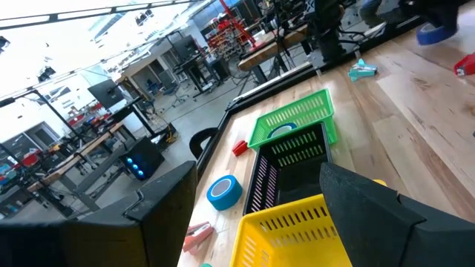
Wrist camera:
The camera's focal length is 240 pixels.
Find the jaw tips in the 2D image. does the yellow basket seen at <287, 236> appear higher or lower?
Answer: Lower.
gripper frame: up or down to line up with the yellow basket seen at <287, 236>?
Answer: Down.
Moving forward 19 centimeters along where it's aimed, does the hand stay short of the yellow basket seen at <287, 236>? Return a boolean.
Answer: False
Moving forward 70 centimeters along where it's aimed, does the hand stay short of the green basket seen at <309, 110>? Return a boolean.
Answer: False
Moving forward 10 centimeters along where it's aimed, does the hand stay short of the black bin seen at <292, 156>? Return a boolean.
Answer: True
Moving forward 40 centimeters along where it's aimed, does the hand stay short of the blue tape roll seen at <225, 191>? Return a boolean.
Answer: False
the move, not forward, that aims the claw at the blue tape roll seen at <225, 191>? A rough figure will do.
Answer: Left 4 centimeters, then down 17 centimeters.
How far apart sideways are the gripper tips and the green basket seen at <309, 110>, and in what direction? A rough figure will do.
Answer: Right 12 centimeters.
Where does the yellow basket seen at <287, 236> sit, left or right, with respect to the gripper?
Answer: Right.
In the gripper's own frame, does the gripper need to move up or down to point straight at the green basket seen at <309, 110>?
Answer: Down.
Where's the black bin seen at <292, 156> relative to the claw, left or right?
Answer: Right.
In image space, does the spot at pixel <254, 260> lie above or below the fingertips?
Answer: Below.
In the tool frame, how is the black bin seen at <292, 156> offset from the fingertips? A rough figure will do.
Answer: Right 8 centimeters, then down 11 centimeters, then forward 27 centimeters.
